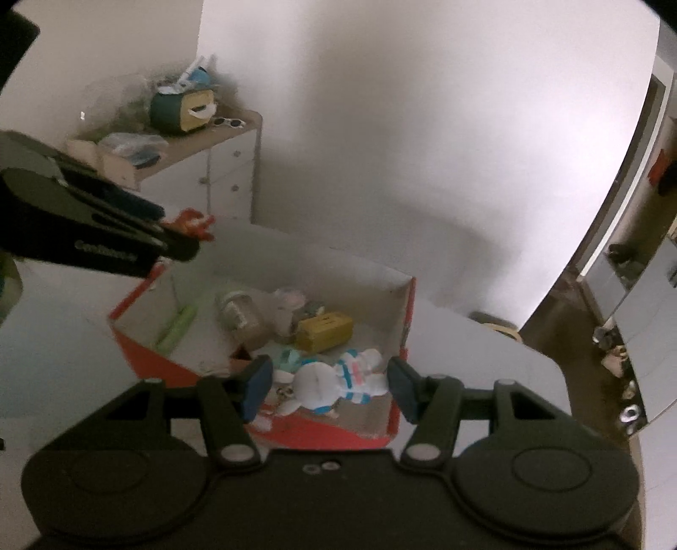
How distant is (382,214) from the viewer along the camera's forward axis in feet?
3.648

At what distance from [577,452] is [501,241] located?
1.125m

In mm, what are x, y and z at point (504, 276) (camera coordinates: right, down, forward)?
(661, -47, 1081)

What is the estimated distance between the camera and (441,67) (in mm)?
736

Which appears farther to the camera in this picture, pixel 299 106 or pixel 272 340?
pixel 299 106

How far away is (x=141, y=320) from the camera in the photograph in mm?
286

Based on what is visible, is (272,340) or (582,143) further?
(582,143)

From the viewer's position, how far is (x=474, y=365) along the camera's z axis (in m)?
0.412

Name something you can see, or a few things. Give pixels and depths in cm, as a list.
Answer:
- box (400, 330): 32.3 cm
- yellow block (324, 332): 35.4 cm
- jar (241, 315): 35.1 cm
- fish toy (193, 222): 19.3 cm
- green tube (178, 328): 35.6 cm

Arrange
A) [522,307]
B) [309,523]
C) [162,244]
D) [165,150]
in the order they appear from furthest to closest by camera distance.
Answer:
[522,307]
[165,150]
[162,244]
[309,523]

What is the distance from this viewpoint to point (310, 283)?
0.408m

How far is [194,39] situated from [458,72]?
96.4 cm

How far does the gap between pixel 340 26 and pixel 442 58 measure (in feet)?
1.098

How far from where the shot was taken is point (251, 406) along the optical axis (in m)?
0.105

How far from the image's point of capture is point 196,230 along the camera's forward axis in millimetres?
188

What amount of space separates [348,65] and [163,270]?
89.4cm

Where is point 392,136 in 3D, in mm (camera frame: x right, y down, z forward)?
(196, -497, 927)

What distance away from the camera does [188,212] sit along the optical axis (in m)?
0.199
